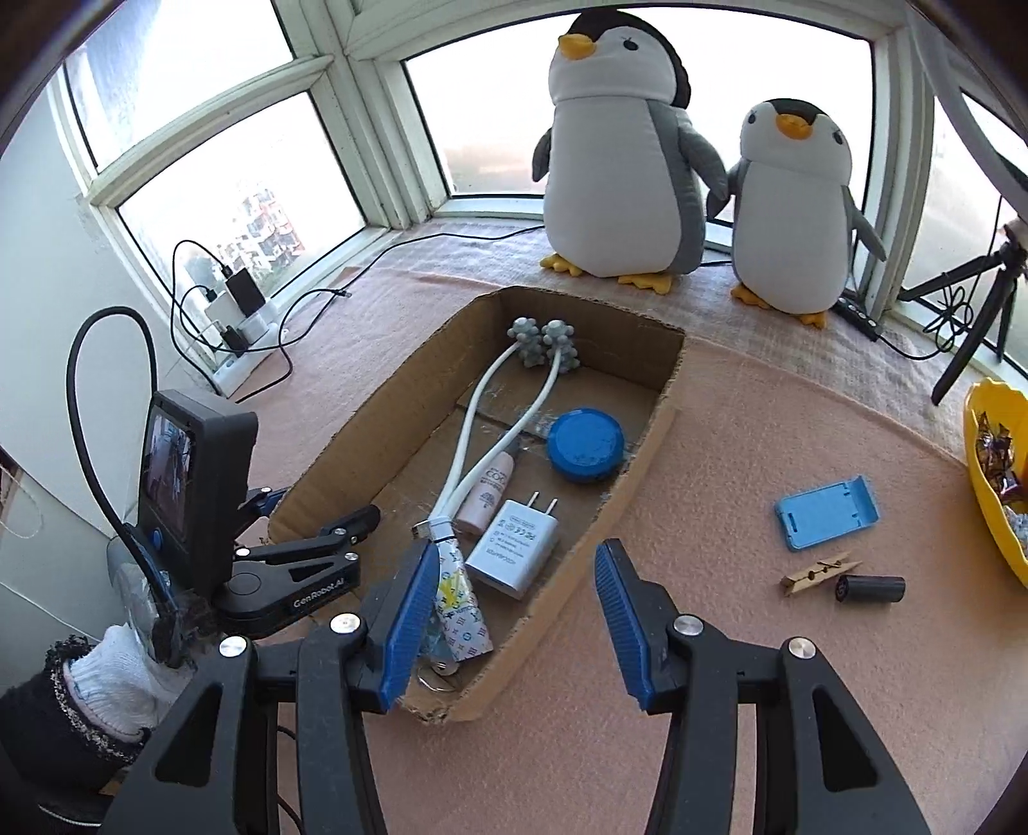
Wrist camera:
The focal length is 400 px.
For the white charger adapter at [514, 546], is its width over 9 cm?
No
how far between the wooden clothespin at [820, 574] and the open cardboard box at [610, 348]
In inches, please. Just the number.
8.3
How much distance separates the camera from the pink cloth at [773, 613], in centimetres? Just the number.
17.8
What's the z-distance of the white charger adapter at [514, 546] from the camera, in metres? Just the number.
0.208
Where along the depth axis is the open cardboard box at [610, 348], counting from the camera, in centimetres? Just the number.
28.2
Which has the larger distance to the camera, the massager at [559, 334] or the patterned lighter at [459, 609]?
massager
